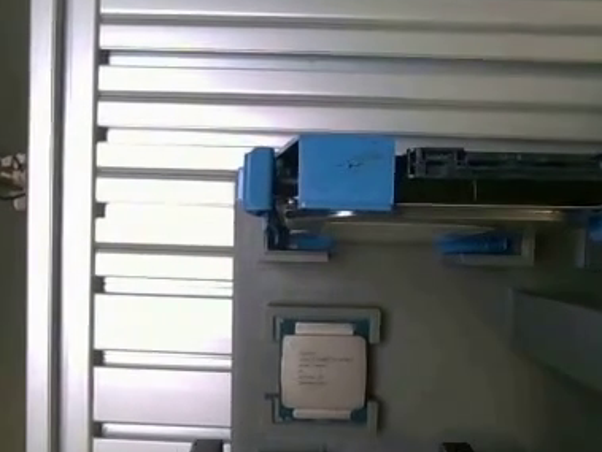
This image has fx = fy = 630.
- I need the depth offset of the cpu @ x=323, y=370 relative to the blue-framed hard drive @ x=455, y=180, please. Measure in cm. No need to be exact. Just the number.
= 13
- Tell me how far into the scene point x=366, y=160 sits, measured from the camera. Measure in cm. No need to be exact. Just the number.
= 17
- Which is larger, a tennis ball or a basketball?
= A basketball is larger than a tennis ball.
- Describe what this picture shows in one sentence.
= A computer processor sits in a grey holder near a blue-ended device standing on its edge, with a slatted metal surface alongside.
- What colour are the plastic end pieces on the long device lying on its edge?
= They are blue.
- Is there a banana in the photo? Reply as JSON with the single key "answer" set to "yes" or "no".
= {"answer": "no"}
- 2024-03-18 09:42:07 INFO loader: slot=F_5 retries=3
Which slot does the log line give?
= The slot is F_5.
